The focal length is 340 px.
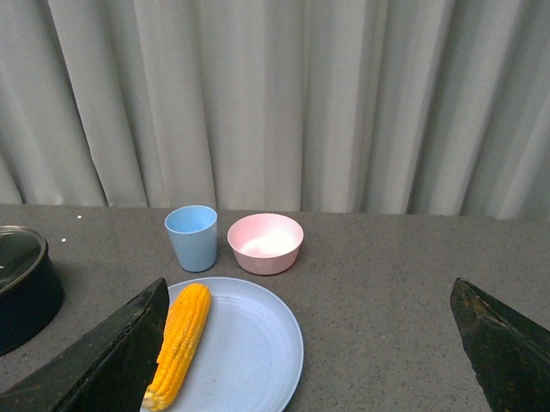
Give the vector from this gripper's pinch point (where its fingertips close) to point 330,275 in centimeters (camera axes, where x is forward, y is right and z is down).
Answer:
(42.3, 7.6, 7.8)

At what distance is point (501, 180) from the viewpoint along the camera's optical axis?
0.64 m

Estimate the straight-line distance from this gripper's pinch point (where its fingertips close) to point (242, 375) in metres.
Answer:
0.32

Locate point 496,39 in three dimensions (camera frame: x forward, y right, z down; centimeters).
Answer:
(51.7, 33.7, -26.2)

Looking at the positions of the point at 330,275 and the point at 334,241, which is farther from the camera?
the point at 334,241

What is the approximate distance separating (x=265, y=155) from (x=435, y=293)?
0.36 metres

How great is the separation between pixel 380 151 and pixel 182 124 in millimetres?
371

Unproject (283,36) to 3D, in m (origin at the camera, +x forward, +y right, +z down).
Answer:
(0.532, 0.012, -0.272)

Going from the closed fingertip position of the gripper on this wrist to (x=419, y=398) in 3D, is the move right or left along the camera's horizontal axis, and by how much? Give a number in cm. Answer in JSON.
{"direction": "right", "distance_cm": 14.3}

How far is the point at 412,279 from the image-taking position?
514 millimetres

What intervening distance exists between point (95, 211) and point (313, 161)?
45.4cm

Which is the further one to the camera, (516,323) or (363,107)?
(363,107)

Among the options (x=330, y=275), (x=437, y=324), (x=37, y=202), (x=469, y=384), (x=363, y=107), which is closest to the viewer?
(x=469, y=384)

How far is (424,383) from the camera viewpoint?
0.37 meters

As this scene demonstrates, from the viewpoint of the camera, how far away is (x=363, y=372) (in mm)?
382

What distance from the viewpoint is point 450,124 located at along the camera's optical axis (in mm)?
608

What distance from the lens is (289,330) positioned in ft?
1.34

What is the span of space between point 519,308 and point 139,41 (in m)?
0.69

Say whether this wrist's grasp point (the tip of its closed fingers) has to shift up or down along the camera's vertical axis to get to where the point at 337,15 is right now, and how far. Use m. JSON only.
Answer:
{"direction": "up", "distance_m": 0.321}

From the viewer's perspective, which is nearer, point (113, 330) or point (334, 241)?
point (113, 330)

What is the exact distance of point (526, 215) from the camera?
668 millimetres

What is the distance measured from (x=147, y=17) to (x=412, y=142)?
480 millimetres

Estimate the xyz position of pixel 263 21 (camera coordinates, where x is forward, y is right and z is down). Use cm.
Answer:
(51.2, -1.8, -28.5)

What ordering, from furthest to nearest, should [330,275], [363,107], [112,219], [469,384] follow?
[112,219] → [363,107] → [330,275] → [469,384]

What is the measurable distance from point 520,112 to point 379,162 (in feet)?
0.81

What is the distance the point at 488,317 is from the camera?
0.08 meters

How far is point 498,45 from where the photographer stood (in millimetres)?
521
